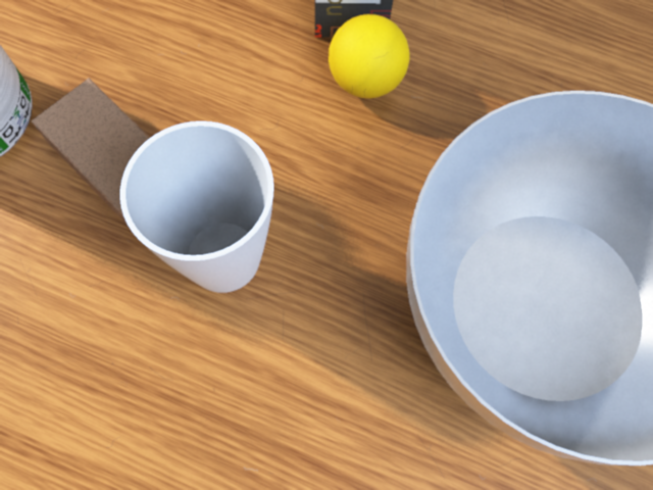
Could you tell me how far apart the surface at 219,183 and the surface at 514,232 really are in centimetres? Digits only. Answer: 13.8
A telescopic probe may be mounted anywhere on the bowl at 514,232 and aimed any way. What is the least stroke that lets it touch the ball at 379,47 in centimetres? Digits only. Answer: 6.1
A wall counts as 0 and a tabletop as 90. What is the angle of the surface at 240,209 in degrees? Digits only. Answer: 9
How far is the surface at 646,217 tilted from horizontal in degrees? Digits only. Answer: 52
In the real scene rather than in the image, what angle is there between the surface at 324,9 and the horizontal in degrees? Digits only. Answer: 90
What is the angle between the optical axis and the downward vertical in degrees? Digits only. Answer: 20
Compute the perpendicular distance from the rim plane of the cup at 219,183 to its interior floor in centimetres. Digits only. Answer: 7.4
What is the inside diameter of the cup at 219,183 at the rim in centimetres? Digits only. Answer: 5.1
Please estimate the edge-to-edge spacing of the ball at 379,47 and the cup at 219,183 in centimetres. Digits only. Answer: 7.9
